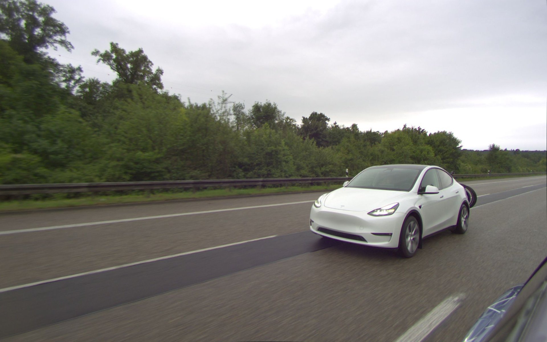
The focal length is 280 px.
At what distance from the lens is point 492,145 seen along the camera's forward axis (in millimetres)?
63488

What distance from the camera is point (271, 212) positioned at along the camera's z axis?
9327 mm

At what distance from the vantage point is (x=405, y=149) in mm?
34833

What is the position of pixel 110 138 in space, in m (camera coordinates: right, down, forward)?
(-9.73, -1.73, 17.32)

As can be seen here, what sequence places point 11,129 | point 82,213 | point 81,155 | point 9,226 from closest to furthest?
point 9,226
point 82,213
point 11,129
point 81,155

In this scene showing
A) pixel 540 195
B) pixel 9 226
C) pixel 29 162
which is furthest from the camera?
pixel 540 195

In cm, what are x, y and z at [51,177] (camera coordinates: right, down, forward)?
(-938, 41, 1218)

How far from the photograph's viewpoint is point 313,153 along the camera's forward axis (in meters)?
24.1

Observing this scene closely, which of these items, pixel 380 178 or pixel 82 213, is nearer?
pixel 380 178

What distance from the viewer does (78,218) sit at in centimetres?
783

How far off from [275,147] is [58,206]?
46.8ft

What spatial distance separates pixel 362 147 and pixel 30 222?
34530 millimetres

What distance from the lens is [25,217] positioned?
7820 mm

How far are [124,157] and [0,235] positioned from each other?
878 centimetres

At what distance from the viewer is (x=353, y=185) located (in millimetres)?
6501

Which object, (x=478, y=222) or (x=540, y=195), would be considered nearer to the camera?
(x=478, y=222)

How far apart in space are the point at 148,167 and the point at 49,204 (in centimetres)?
577

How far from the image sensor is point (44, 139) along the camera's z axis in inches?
499

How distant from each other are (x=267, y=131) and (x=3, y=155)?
16.6 metres

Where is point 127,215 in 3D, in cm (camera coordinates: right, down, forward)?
(-432, 138, 857)

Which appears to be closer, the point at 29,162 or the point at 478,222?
the point at 478,222

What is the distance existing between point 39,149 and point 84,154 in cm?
349

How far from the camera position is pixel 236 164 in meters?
20.1
